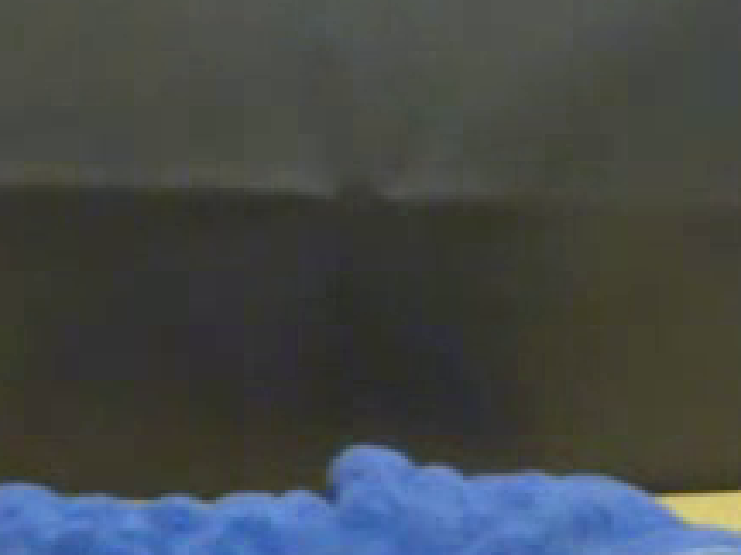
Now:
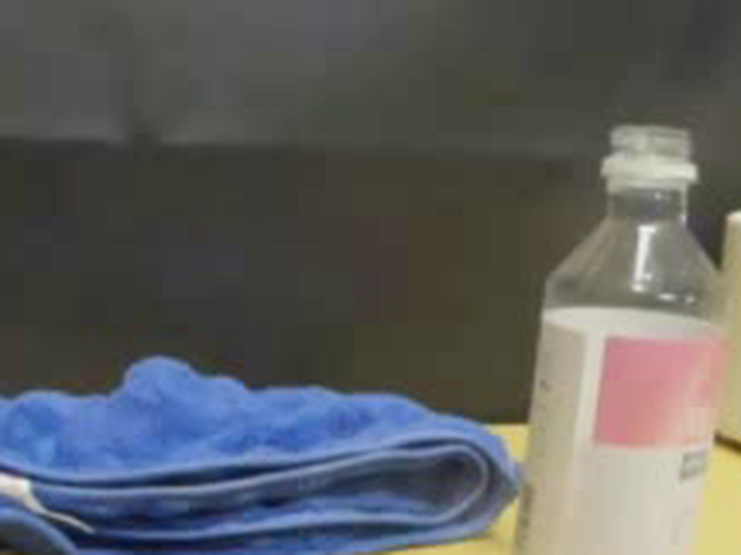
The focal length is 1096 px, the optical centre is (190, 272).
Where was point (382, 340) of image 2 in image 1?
[603, 420]
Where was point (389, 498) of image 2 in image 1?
out of view
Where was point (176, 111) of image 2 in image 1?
[393, 157]
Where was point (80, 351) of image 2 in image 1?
[273, 429]
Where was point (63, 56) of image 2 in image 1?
[265, 90]
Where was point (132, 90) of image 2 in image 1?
[344, 132]
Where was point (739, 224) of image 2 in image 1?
out of view
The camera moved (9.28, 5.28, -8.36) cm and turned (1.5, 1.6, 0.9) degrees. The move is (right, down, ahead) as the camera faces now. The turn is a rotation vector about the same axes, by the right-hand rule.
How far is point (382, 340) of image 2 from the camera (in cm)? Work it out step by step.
Match in image 1: (603, 420)
Lens distortion: too large to triangulate
Depth ≈ 65.8 cm
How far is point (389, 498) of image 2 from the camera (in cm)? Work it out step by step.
Match in image 1: out of view, so can't triangulate
Depth ≈ 49.4 cm
